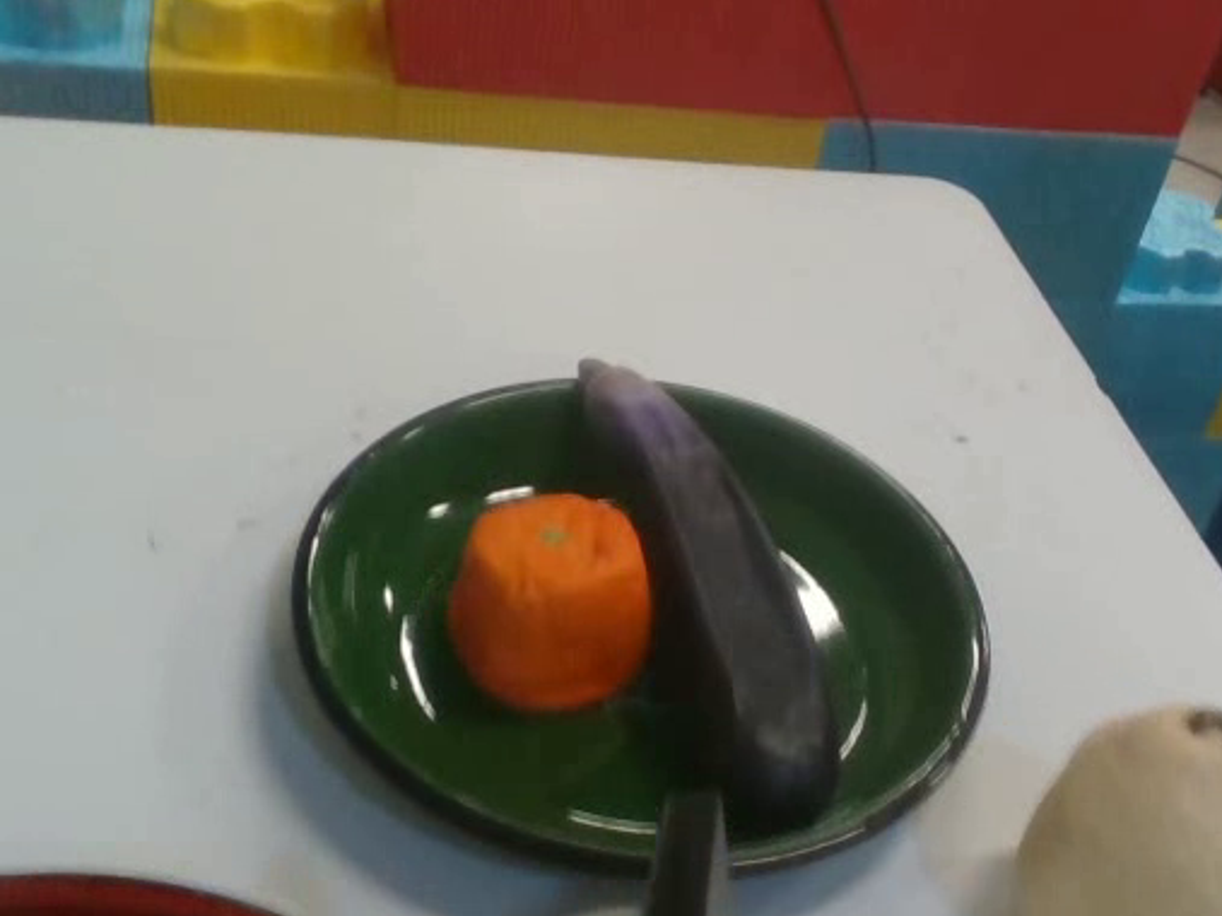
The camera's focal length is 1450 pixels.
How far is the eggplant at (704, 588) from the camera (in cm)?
46.1
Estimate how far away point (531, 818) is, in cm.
42.0
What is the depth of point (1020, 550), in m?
0.578
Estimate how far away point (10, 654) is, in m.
0.441
